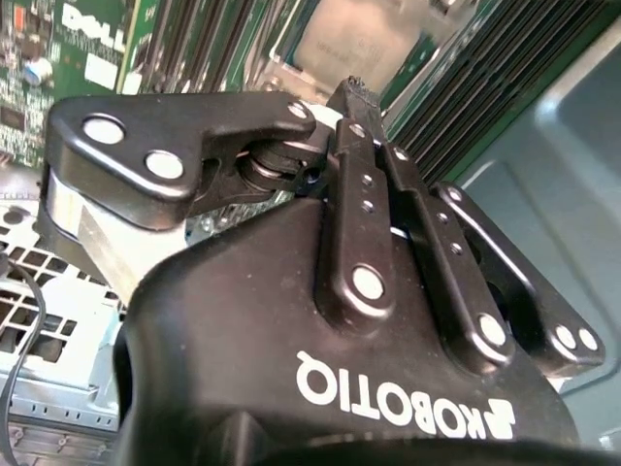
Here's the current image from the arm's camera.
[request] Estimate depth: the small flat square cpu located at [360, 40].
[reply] Roughly 0.158 meters from the viewpoint.
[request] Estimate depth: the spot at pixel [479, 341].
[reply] Roughly 0.063 meters from the viewpoint.
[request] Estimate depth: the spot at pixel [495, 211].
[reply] Roughly 0.186 meters from the viewpoint.
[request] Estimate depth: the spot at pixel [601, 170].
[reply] Roughly 0.147 meters from the viewpoint.
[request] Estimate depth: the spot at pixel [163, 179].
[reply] Roughly 0.067 meters from the viewpoint.
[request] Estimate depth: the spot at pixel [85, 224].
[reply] Roughly 0.072 meters from the viewpoint.
